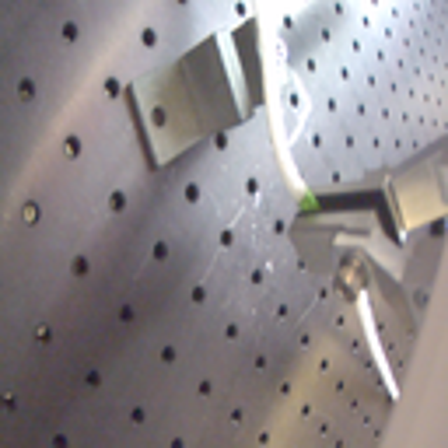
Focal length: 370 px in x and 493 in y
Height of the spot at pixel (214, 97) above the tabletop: 1.7 centimeters
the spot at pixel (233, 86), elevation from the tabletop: 2.9 centimeters
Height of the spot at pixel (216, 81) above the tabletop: 2.1 centimeters
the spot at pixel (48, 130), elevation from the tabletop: 0.0 centimeters
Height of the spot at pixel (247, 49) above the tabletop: 2.2 centimeters
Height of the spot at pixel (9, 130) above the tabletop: 0.0 centimeters
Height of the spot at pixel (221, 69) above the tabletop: 2.6 centimeters
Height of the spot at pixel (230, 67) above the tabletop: 2.8 centimeters
